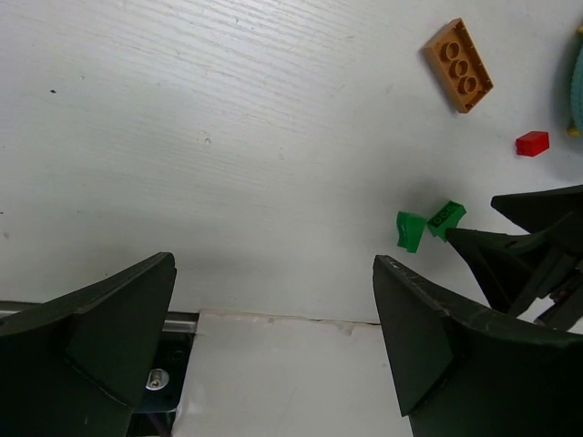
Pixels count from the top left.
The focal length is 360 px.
<question>Suppose the image is mirrored top-to-bottom; is the small red lego @ (531, 145) then positioned higher in it than the orange lego @ (452, 55)?</question>
<answer>yes</answer>
<question>For a person standing where the camera is and facing the same way, which hand, right or left, is nearer to the orange lego @ (452, 55)?</question>
<answer>right</answer>
<question>If I draw an arrow from the gripper to the small red lego @ (531, 145), does it point left or right?</question>
<answer>right</answer>
